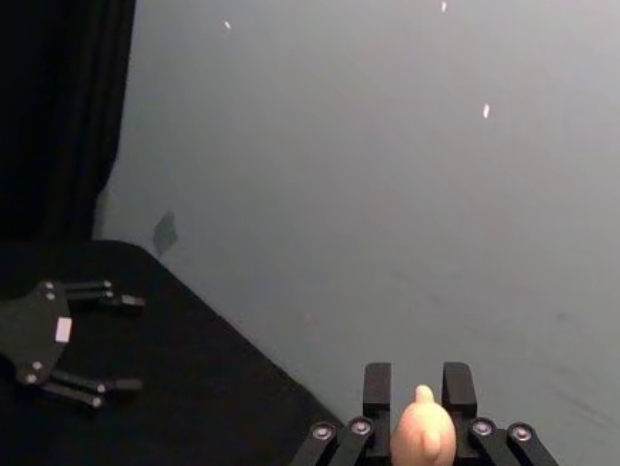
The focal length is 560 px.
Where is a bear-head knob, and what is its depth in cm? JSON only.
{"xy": [423, 438], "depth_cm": 12.8}
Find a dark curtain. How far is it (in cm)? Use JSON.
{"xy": [23, 46], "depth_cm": 86.3}
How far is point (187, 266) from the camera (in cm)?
81.5
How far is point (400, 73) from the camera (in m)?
0.572
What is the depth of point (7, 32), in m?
0.843
